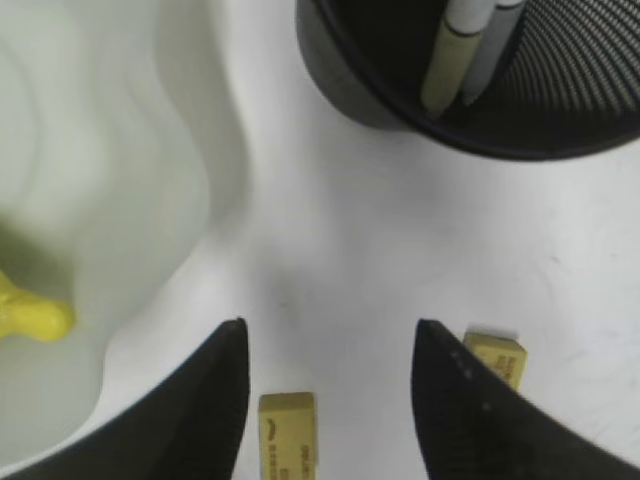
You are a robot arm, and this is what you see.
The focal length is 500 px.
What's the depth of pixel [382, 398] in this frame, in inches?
8.1

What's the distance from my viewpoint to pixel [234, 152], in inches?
7.1

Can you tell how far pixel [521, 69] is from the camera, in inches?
5.6

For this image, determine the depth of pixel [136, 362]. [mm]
197

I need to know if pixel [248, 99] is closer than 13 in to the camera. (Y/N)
Y

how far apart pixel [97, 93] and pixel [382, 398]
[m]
0.156

